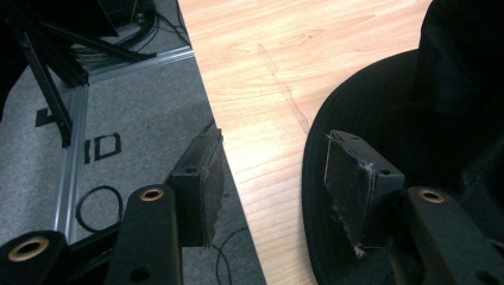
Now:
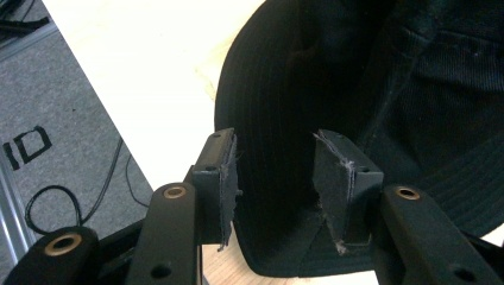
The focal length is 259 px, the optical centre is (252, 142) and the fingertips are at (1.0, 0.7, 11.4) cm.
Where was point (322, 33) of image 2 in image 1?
[437, 86]
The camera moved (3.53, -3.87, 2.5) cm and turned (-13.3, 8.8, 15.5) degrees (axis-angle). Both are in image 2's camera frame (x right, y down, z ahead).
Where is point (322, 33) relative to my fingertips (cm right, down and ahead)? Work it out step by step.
In image 1: (437, 86)
Lens distortion: small
Without the rotation = (437, 86) rotated by (13.3, -8.8, -15.5) degrees = (368, -17)
Parallax in y = -17 − 33 = -50 px
Pixels from centre = -17 − 142 = -159 px
Depth = (focal length × move down − pixels from centre × move ahead) ÷ parallax = (259 × (-3.87) − (-159) × 2.5) ÷ (-50) = (-1002.33 − (-397.5)) ÷ (-50) = -604.83 ÷ (-50) = 12.1 cm
Right of the camera = (x − centre x) × depth ÷ focal length = (322 − 252) × 12.1 ÷ 259 = 3.3 cm
Down from the camera = (y − centre y) × depth ÷ focal length = (33 − 142) × 12.1 ÷ 259 = -5.1 cm
From the fingertips = (right, down, depth) − fingertips = (3.3, -5.1, 12.1) − (1.0, 0.7, 11.4) = (2.3, -5.8, 0.7) cm
Between the fingers? no
